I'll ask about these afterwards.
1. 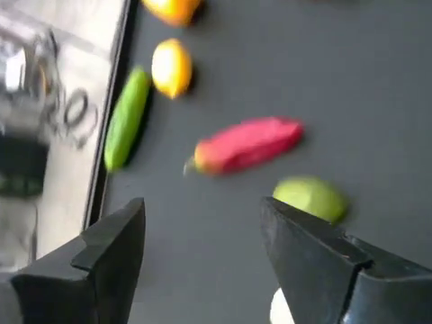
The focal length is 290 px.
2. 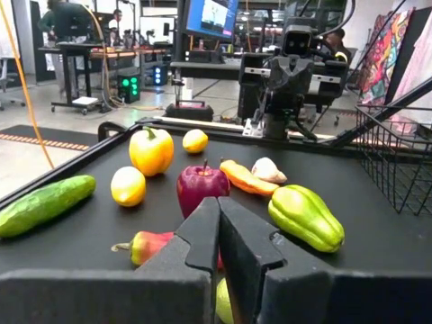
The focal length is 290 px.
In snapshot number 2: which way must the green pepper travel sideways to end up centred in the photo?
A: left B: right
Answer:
A
